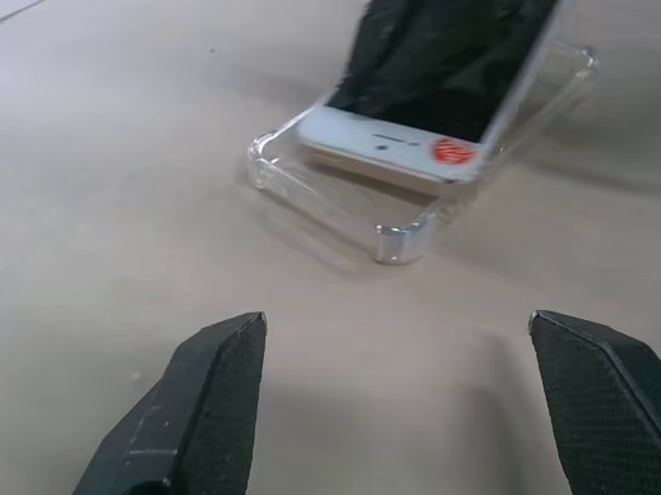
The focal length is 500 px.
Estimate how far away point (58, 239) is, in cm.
13.4
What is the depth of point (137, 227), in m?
0.137
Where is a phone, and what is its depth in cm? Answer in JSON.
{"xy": [449, 92], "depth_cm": 14.4}
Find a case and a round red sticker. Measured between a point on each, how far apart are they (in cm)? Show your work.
Case: pixel (393, 222), depth ≈ 13.8 cm
Round red sticker: pixel (449, 152), depth ≈ 13.3 cm
Offset in the image plane ≈ 2.3 cm
Depth offset = 13.8 - 13.3 = 0.5 cm
Straight-line distance = sqrt(offset in the image plane^2 + depth offset^2) = sqrt(2.3^2 + 0.5^2) = 2.4 cm
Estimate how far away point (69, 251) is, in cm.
13.2
